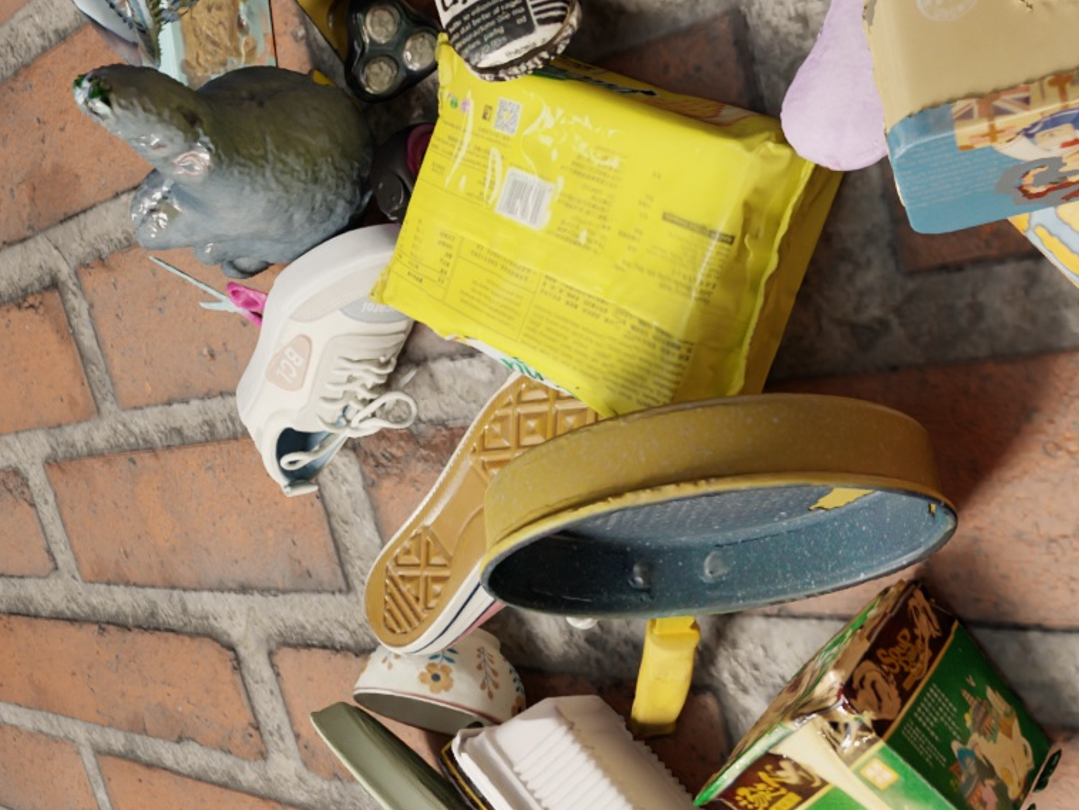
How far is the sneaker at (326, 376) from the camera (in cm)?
82.1
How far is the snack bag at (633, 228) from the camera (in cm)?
62.5
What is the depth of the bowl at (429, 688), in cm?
85.2
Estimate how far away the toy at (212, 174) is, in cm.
74.1
